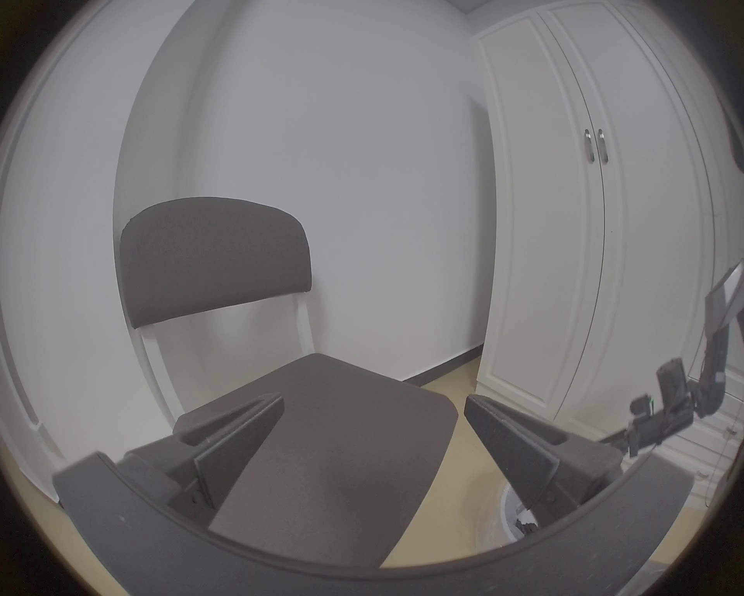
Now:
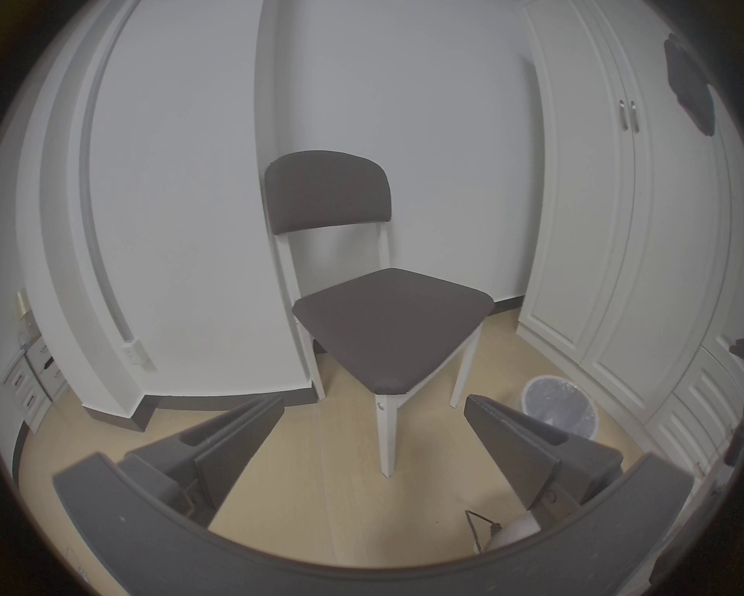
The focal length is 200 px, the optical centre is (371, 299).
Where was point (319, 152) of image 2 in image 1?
[205, 199]
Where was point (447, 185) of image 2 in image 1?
[387, 239]
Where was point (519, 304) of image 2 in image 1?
[475, 359]
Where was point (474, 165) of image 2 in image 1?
[418, 214]
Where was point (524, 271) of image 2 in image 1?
[475, 323]
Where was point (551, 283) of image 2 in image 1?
[511, 339]
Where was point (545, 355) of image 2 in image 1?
hidden
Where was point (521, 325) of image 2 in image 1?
[480, 385]
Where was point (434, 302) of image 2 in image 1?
[370, 432]
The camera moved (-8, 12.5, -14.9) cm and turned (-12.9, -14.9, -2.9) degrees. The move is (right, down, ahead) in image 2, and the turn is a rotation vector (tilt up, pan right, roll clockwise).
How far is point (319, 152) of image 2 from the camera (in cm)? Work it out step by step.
Match in image 1: (205, 199)
Lens distortion: too large to triangulate
Depth by eye: about 43.7 cm
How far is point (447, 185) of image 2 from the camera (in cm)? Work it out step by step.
Match in image 1: (387, 239)
Lens distortion: too large to triangulate
Depth by eye: about 75.0 cm
